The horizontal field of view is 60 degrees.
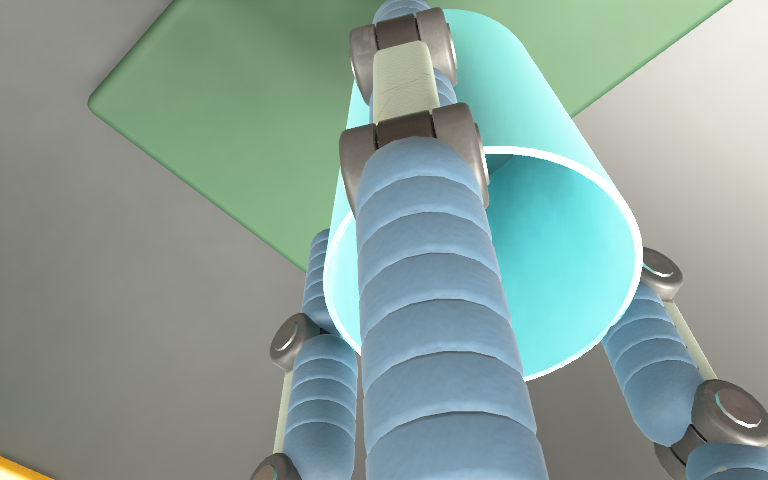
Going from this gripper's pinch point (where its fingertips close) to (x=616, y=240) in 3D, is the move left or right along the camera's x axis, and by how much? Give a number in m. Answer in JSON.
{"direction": "right", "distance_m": 0.036}

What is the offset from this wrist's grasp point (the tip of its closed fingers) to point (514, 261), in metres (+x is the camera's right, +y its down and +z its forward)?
(0.021, 0.020, 0.008)

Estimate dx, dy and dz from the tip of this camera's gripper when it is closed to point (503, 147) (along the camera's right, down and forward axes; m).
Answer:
(0.006, -0.003, -0.057)

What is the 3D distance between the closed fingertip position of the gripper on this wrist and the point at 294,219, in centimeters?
13.2

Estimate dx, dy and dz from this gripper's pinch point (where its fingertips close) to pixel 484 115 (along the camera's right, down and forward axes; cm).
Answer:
(0.5, -1.1, -4.6)

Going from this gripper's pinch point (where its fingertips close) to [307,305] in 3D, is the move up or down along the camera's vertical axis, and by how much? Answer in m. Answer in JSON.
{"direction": "down", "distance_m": 0.031}

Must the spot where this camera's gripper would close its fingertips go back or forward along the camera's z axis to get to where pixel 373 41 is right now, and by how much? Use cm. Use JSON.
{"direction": "back", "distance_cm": 5.6}

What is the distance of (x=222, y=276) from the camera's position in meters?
0.327

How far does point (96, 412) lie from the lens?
38.9 centimetres

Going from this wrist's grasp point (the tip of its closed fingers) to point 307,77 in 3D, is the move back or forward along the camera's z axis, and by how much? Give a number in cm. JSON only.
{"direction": "forward", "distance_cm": 7.9}

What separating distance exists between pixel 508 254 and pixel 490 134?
0.070 metres

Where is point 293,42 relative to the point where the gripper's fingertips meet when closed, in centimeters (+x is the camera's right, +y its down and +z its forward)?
(-4.9, -6.0, 7.1)

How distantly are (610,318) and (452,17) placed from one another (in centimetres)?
9.3

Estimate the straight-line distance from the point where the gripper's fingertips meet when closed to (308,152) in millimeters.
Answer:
112

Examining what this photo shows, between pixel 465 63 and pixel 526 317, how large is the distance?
65 millimetres

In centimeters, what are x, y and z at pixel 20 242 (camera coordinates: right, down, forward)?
(-17.2, 0.1, 31.2)

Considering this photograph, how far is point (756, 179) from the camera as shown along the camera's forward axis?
0.298 m

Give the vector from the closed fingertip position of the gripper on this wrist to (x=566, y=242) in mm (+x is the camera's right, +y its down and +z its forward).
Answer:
(32, 14, -5)

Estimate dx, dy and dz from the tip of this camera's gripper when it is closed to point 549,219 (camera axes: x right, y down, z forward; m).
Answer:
(0.030, 0.008, 0.006)

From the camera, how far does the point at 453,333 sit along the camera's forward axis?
6.0cm
